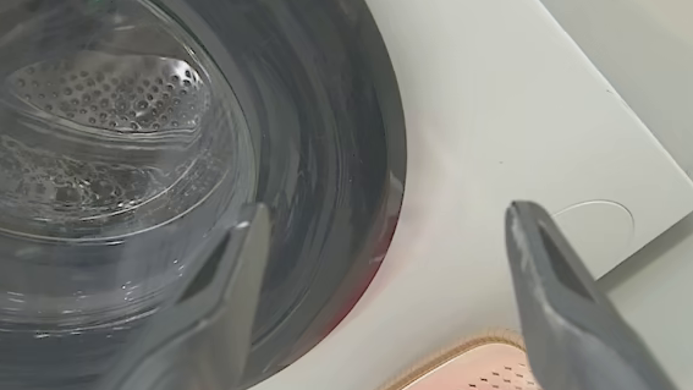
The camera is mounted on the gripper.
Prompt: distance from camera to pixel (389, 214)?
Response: 17.0 inches

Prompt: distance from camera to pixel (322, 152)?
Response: 15.9 inches

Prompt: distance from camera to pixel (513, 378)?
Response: 18.6 inches

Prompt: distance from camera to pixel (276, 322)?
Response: 18.3 inches

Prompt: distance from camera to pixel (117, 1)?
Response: 14.8 inches

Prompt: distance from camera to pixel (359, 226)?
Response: 17.0 inches

